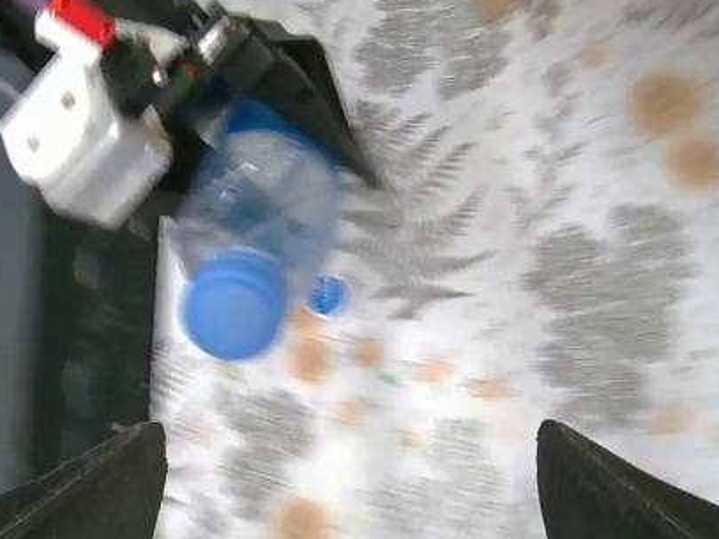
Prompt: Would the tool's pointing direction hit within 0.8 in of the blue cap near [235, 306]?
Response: No.

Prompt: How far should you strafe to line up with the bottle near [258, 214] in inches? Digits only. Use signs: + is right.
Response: -1.6

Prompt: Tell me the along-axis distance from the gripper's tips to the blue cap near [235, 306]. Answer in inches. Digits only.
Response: 2.7

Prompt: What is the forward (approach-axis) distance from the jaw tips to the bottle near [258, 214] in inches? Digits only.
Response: 5.9

